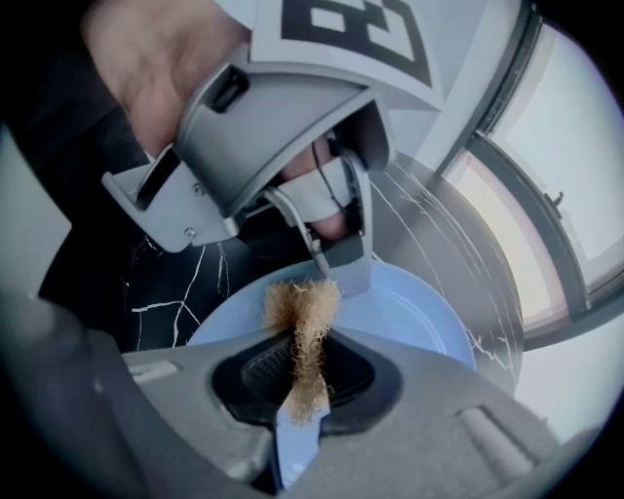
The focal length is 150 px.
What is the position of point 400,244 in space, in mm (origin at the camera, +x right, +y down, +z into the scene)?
(117, -7, 180)

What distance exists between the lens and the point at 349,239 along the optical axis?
3.29 inches

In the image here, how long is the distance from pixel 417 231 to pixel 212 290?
0.277 m

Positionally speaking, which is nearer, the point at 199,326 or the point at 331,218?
the point at 331,218

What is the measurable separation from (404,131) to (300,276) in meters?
0.619

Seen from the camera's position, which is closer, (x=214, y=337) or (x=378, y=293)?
(x=214, y=337)

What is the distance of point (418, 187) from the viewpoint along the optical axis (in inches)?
11.07

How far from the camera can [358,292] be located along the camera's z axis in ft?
0.395

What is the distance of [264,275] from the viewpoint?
133 millimetres

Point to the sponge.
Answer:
(303,309)

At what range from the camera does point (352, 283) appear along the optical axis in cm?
11.2

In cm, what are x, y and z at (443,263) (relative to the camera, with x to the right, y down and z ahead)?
(19.2, 2.1, 17.5)

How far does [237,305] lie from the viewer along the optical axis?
0.294 feet

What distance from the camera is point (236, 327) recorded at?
89mm

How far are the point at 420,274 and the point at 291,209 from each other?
0.178m

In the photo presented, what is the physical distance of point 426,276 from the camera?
160mm

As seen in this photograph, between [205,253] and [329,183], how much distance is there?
14.2 centimetres

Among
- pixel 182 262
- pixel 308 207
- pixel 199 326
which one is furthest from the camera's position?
pixel 182 262
